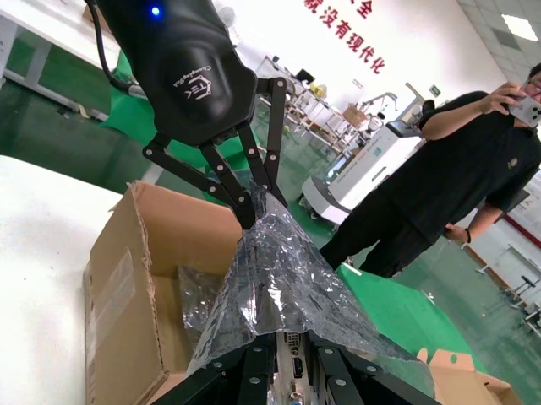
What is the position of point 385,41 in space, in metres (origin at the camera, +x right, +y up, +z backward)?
(2.182, 3.140, -6.319)

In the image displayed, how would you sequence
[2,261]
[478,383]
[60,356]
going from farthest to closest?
1. [478,383]
2. [2,261]
3. [60,356]

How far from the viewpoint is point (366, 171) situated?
300.2 cm

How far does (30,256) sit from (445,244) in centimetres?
747.9

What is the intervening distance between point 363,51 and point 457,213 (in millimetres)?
5698

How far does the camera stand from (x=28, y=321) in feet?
1.189

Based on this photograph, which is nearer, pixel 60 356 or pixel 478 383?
pixel 60 356

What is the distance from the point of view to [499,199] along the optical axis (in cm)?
154.1

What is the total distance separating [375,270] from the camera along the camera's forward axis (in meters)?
1.736

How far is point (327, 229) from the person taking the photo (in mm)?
3195

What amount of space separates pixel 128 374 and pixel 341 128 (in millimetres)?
6453

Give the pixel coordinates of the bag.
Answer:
(278, 278)

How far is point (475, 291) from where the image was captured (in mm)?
5372

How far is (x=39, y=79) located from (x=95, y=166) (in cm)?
79.2

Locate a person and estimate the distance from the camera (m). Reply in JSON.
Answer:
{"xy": [439, 168], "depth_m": 1.493}

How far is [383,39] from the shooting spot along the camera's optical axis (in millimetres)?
6275

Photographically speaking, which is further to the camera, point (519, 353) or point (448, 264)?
point (448, 264)

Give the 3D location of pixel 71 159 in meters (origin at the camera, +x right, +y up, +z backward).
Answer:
(-1.067, 0.239, -1.744)

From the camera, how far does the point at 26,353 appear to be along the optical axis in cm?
34.0
